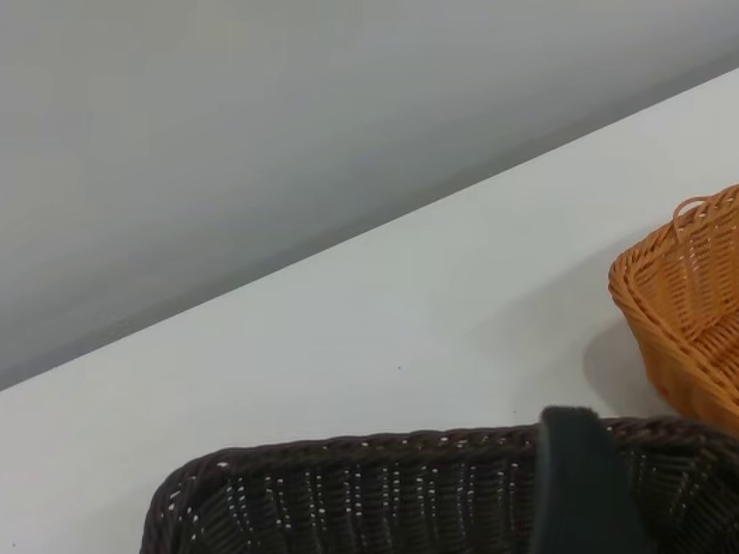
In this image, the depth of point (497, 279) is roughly 0.67 m.
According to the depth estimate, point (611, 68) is 0.77 m from the camera.
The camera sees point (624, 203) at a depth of 0.72 m.
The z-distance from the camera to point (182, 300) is 0.69 m.
